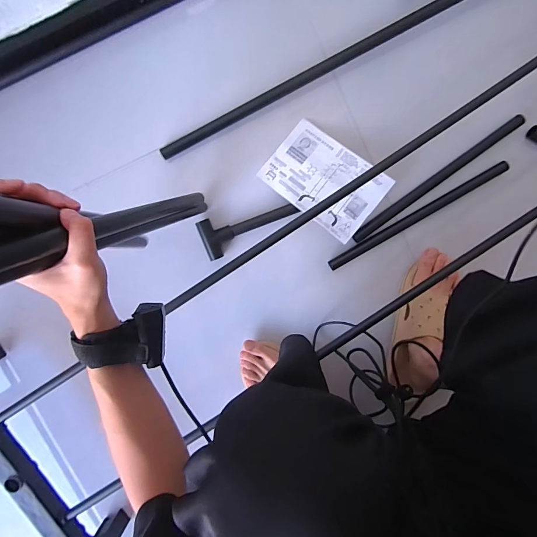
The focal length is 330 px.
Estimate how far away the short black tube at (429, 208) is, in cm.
63.2
